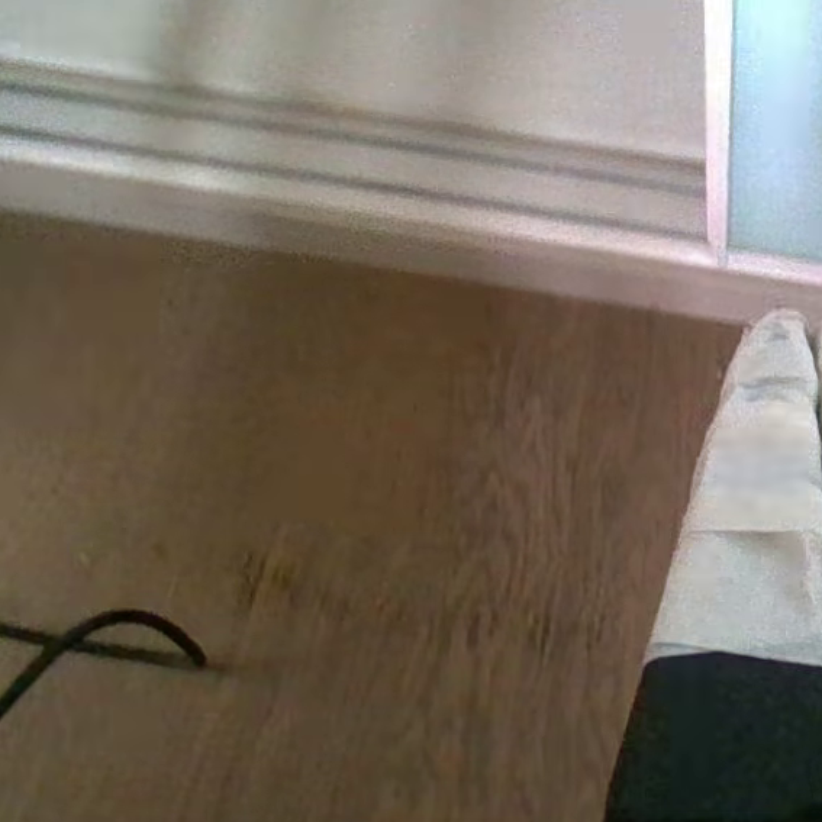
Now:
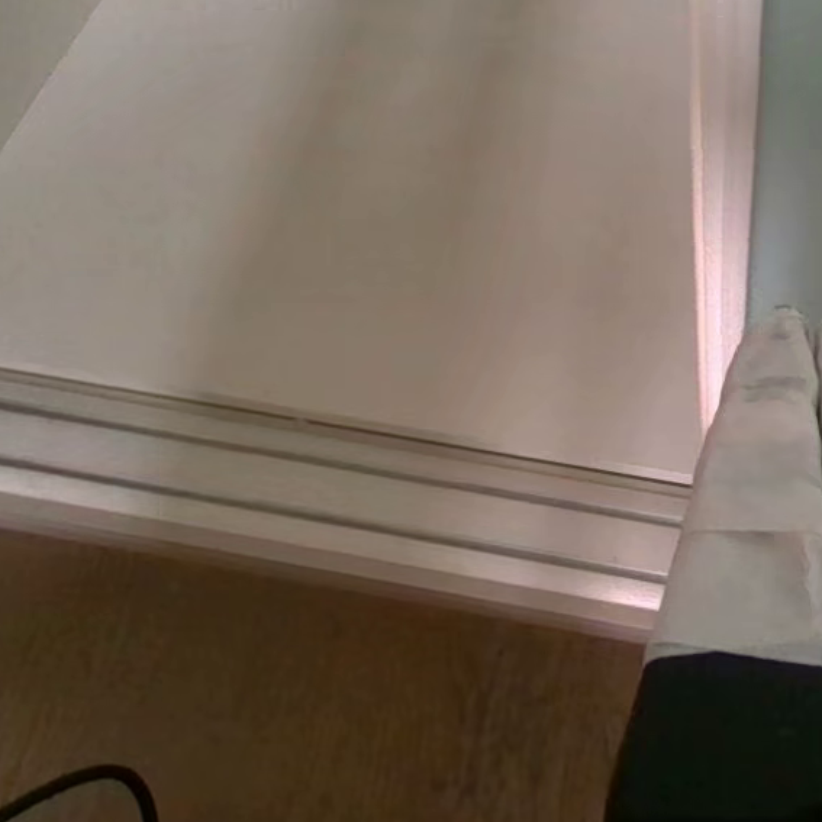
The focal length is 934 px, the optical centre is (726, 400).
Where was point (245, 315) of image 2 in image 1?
[283, 16]
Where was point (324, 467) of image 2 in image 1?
[360, 145]
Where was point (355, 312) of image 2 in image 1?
[384, 13]
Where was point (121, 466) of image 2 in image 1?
[176, 144]
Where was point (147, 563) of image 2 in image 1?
[201, 243]
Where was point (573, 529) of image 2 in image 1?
[587, 194]
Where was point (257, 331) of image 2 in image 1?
[294, 30]
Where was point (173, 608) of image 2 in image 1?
[226, 278]
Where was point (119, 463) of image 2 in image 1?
[174, 142]
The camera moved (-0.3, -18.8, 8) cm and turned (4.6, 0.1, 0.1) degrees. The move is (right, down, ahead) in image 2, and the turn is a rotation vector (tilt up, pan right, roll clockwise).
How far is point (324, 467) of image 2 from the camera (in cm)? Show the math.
In image 1: (360, 145)
Lens distortion: small
Without the rotation = (360, 145) rotated by (-4.6, -0.1, -0.1) degrees = (364, 224)
Disparity in y = 224 − 467 = -243 px
Pixels from centre = 224 − 400 = -176 px
Depth = (focal length × move down − pixels from centre × move ahead) / disparity = (934 × (-18.8) − (-176) × 8) / (-243) = (-17559.2 − (-1408)) / (-243) = -16151.2 / (-243) = 66.5 cm
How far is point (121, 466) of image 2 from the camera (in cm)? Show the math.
In image 1: (176, 144)
Lens distortion: too large to triangulate
Estimated depth ≈ 65.3 cm
